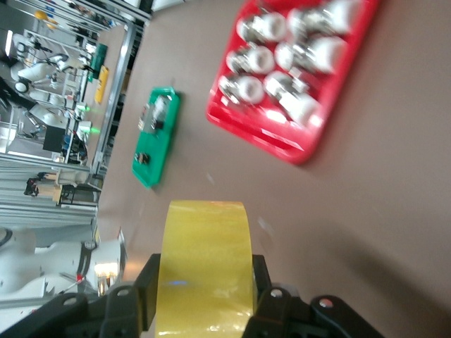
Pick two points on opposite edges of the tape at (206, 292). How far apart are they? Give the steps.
Actual span: about 4.6 cm
Edges: (160, 268), (252, 271)
Span in the image = sqrt((252 - 160)^2 + (271 - 268)^2) = 92 px
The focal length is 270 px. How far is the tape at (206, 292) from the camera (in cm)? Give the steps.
Depth = focal length * actual span / span in the image = 270 * 4.6 / 92 = 13.5 cm
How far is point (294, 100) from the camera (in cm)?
37.6
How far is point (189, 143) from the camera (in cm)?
73.5
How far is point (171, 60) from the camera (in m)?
0.99
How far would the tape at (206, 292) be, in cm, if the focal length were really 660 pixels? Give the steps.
Depth = focal length * actual span / span in the image = 660 * 4.6 / 92 = 33.0 cm
